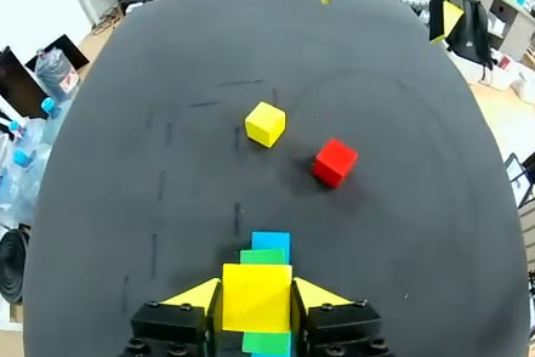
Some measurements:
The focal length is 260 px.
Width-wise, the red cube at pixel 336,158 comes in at 0.033 m.
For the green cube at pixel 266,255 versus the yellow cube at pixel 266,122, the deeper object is the yellow cube.
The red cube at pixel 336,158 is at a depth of 0.228 m.
